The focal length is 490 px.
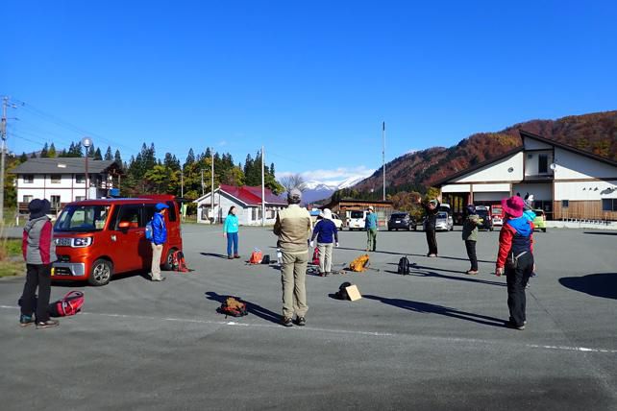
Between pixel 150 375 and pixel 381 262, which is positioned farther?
pixel 381 262

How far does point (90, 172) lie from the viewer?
6538cm

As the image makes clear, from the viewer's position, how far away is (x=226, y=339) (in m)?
6.51

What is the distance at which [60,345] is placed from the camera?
6.20 m

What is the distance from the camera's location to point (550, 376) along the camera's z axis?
4.98 meters

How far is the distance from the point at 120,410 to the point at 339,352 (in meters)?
2.58

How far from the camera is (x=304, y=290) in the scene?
7160mm

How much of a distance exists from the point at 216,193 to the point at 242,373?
208ft

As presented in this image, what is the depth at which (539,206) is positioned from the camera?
51.1 metres

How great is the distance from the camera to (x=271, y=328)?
7031 mm

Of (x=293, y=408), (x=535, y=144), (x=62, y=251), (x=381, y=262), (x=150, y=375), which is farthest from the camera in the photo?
(x=535, y=144)

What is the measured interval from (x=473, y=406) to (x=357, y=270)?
916 cm

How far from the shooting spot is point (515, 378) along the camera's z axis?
494 centimetres

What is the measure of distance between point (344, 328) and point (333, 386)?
231cm

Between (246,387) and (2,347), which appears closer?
(246,387)

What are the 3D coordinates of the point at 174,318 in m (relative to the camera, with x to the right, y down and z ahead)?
(-2.12, 1.78, 7.75)

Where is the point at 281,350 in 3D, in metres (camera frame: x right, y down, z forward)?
(-0.33, 1.76, 5.95)

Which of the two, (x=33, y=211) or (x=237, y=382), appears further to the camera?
(x=33, y=211)

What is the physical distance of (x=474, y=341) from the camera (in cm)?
635

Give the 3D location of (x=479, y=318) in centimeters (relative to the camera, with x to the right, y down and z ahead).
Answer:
(267, 177, 769)

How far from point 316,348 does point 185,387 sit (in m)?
1.86

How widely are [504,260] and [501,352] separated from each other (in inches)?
66.5

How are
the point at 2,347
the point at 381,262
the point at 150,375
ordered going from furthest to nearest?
the point at 381,262
the point at 2,347
the point at 150,375
